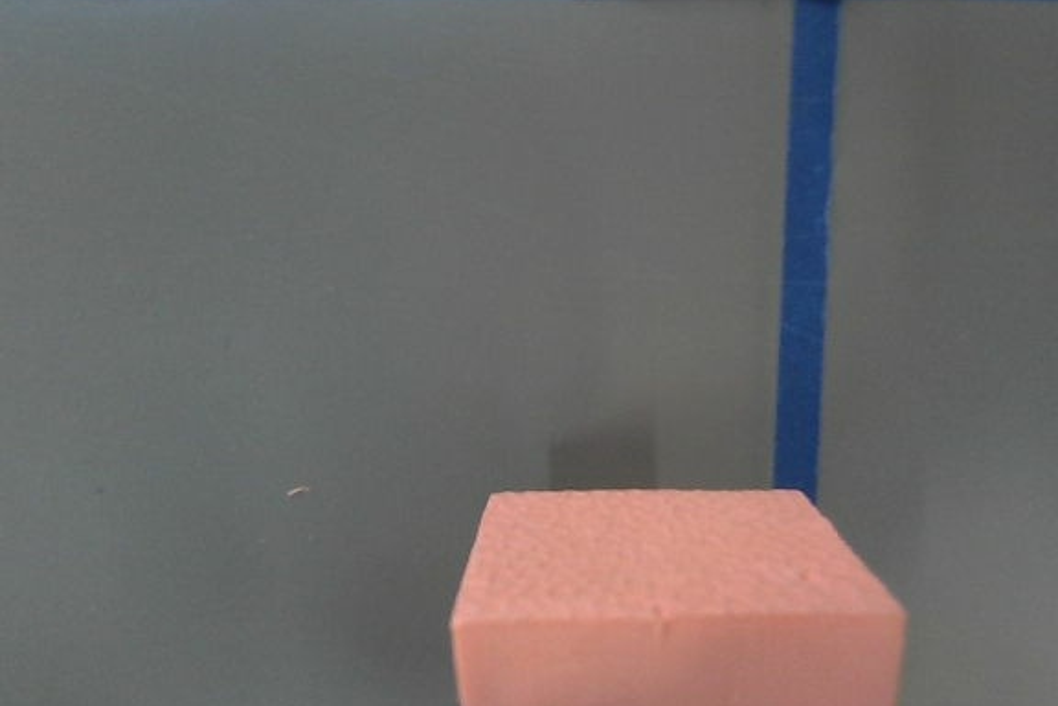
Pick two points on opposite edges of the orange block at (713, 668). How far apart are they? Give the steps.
Physical span ~ 5.8 cm
Edge pixels: (456, 668), (899, 668)
Span in the image = 899 - 456 = 443 px
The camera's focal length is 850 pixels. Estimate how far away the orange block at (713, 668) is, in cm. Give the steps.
Distance = focal length * physical span / span in the image = 850 * 5.8 / 443 = 11.1 cm
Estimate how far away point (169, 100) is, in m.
0.181
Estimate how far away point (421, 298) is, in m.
0.187
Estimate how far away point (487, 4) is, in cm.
17.8
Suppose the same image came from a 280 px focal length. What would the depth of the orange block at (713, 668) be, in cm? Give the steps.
Distance = focal length * physical span / span in the image = 280 * 5.8 / 443 = 3.7 cm
